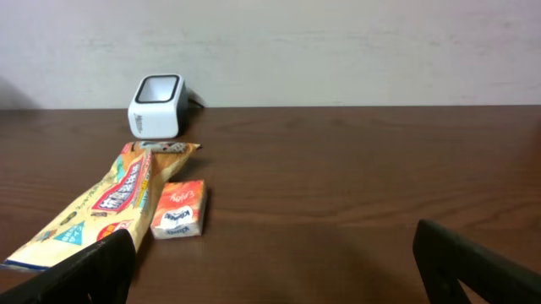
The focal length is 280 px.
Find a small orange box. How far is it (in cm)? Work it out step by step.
Position in the image: (177, 222)
Edges: (156, 211), (204, 207)
Span in the image = √((204 − 156)² + (211 − 207)²) = 48 px
True span ≈ 5.3 cm
Distance from the camera = focal length × true span / span in the image = 280 × 5.3 / 48 = 30.9 cm
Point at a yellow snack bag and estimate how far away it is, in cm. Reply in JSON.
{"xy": [115, 206], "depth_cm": 30.1}
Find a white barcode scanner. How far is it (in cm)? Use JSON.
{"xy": [158, 105], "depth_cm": 47.6}
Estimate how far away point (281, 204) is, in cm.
34.3
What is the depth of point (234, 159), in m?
0.435
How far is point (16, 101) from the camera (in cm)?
64.9
